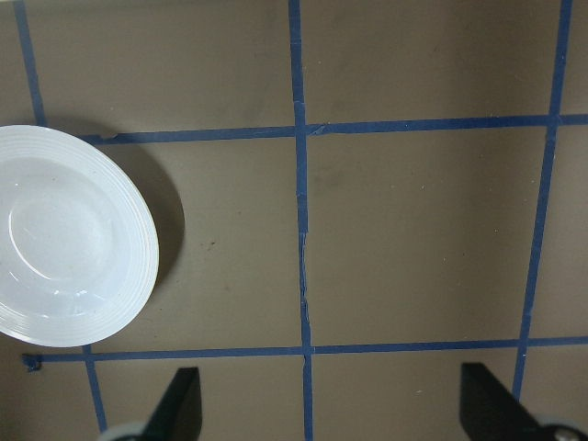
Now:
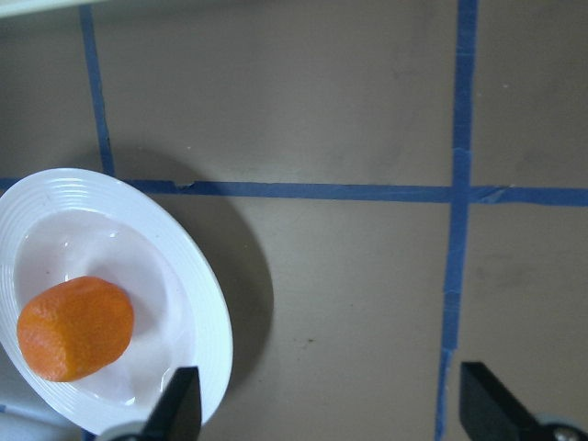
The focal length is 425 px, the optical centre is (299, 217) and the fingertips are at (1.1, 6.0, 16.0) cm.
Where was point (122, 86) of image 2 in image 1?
[53, 64]
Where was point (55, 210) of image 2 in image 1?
[9, 158]
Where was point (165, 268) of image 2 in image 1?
[101, 197]
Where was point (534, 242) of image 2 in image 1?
[344, 156]
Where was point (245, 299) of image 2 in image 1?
[161, 218]
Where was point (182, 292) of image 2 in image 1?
[114, 214]
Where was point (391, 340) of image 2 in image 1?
[267, 233]
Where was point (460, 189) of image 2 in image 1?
[300, 127]
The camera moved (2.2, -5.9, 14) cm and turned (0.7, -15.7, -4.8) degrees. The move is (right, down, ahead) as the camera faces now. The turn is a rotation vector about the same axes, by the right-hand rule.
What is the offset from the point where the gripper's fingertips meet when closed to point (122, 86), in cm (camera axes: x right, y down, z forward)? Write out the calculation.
Match in image 1: (53, 64)
Lens distortion: small
With the camera's turn undone = (53, 64) rotated by (-0.7, 15.7, 4.8) degrees = (202, 72)
Shift in x = 202 - 122 = 80 px
Pixels from centre = 202 - 299 = -97 px
Depth = (focal length * move right - pixels from centre * move ahead) / shift = (425 * 2.2 - (-97) * 14) / 80 = (935 - (-1358)) / 80 = 2293 / 80 = 28.7 cm
Right of the camera = (x - centre x) * depth / focal length = (122 - 299) * 28.7 / 425 = -12.0 cm
Down from the camera = (y - centre y) * depth / focal length = (86 - 217) * 28.7 / 425 = -8.8 cm
Offset = (right, down, depth) - fingertips = (-12.0, -8.8, 28.7) - (1.1, 6.0, 16.0) = (-13.1, -14.8, 12.7) cm
Between the fingers? no
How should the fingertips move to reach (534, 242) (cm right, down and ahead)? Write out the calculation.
Match in image 1: (344, 156)
Lens distortion: small
With the camera's turn undone = (344, 156) rotated by (-0.7, 15.7, 4.8) degrees = (473, 166)
Shift in y = 166 - 242 = -76 px
Pixels from centre = 166 - 217 = -51 px
Depth = (focal length * move down - pixels from centre * move ahead) / shift = (425 * (-5.9) - (-51) * 14) / (-76) = (-2507.5 - (-714)) / (-76) = -1793.5 / (-76) = 23.6 cm
Right of the camera = (x - centre x) * depth / focal length = (534 - 299) * 23.6 / 425 = 13.0 cm
Down from the camera = (y - centre y) * depth / focal length = (242 - 217) * 23.6 / 425 = 1.4 cm
Offset = (right, down, depth) - fingertips = (13.0, 1.4, 23.6) - (1.1, 6.0, 16.0) = (11.9, -4.6, 7.6) cm
Between the fingers? no
